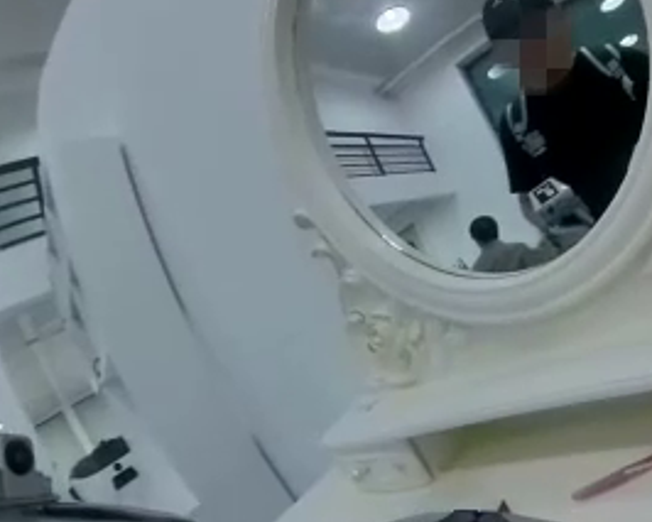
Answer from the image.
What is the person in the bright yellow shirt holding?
The standing person's top is black with white markings, not bright yellow, and they are holding a device with a black-and-white square marker on it.
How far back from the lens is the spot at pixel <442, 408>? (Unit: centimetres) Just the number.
39.1
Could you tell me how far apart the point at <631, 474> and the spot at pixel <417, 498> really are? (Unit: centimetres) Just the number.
26.6
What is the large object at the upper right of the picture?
It is a mirror with a rounded, white frame.
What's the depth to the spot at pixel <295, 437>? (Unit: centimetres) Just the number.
97.2
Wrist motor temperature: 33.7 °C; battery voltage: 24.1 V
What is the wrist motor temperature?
The wrist motor temperature is 33.7 °C.
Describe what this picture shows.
A tilted view of a white room shows an ornate piece of furniture with a shelf and a mirror, in which a standing person and the back of another person's head are reflected.
